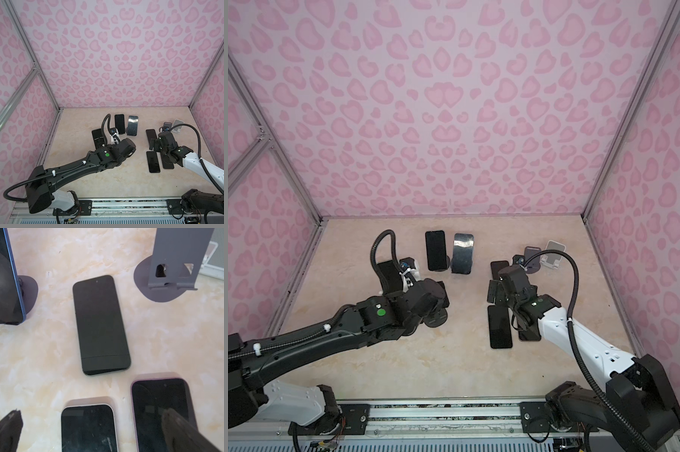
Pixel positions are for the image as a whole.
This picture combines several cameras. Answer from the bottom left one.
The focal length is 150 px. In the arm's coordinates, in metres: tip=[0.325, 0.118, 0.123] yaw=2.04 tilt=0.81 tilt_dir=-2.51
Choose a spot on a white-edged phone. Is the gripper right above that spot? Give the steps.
White-edged phone: pixel (89, 435)
Where the gripper would land: (103, 403)
Gap right in the image ≈ -0.019 m
Gap up in the image ≈ -0.035 m
Image right, in the arm's axes = (cos(yaw), sin(yaw)) = (cos(2.04), sin(2.04)) = (-0.452, 0.892)
Image up, in the arm's axes = (-sin(yaw), cos(yaw)) = (-0.892, -0.452)
Move = gap right * image right + gap up * image up = -0.019 * (-0.452, 0.892) + (-0.035) * (-0.892, -0.452) = (0.040, -0.001) m
Target = tip + move = (0.325, 0.118) + (0.040, -0.001) = (0.365, 0.117) m
Length of the move = sqrt(0.040^2 + (-0.001)^2) = 0.040 m
Lined up (within 0.02 m)? 0.040 >= 0.02, so no
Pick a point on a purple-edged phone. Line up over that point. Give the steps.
Purple-edged phone: pixel (152, 421)
Where the gripper would land: (103, 403)
Gap right in the image ≈ 0.060 m
Gap up in the image ≈ -0.019 m
Image right, in the arm's axes = (cos(yaw), sin(yaw)) = (cos(2.04), sin(2.04)) = (-0.452, 0.892)
Image up, in the arm's axes = (-sin(yaw), cos(yaw)) = (-0.892, -0.452)
Move = gap right * image right + gap up * image up = 0.060 * (-0.452, 0.892) + (-0.019) * (-0.892, -0.452) = (-0.010, 0.062) m
Target = tip + move = (0.325, 0.118) + (-0.010, 0.062) = (0.315, 0.180) m
Length of the move = sqrt((-0.010)^2 + 0.062^2) = 0.063 m
Lined up before the move (within 0.02 m)? 0.063 >= 0.02, so no
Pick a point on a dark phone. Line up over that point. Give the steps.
Dark phone: pixel (100, 325)
Where the gripper would land: (103, 403)
Gap right in the image ≈ 0.000 m
Gap up in the image ≈ 0.101 m
Image right, in the arm's axes = (cos(yaw), sin(yaw)) = (cos(2.04), sin(2.04)) = (-0.452, 0.892)
Image up, in the arm's axes = (-sin(yaw), cos(yaw)) = (-0.892, -0.452)
Move = gap right * image right + gap up * image up = 0.000 * (-0.452, 0.892) + 0.101 * (-0.892, -0.452) = (-0.090, -0.046) m
Target = tip + move = (0.325, 0.118) + (-0.090, -0.046) = (0.235, 0.072) m
Length of the move = sqrt((-0.090)^2 + (-0.046)^2) = 0.101 m
Lined up before the move (within 0.02 m)? 0.101 >= 0.02, so no
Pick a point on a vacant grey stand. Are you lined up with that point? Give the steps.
Vacant grey stand: pixel (177, 248)
Where the gripper would land: (103, 403)
Gap right in the image ≈ 0.098 m
Gap up in the image ≈ 0.160 m
Image right, in the arm's axes = (cos(yaw), sin(yaw)) = (cos(2.04), sin(2.04)) = (-0.452, 0.892)
Image up, in the arm's axes = (-sin(yaw), cos(yaw)) = (-0.892, -0.452)
Move = gap right * image right + gap up * image up = 0.098 * (-0.452, 0.892) + 0.160 * (-0.892, -0.452) = (-0.187, 0.015) m
Target = tip + move = (0.325, 0.118) + (-0.187, 0.015) = (0.138, 0.133) m
Length of the move = sqrt((-0.187)^2 + 0.015^2) = 0.188 m
Lined up (within 0.02 m)? 0.188 >= 0.02, so no
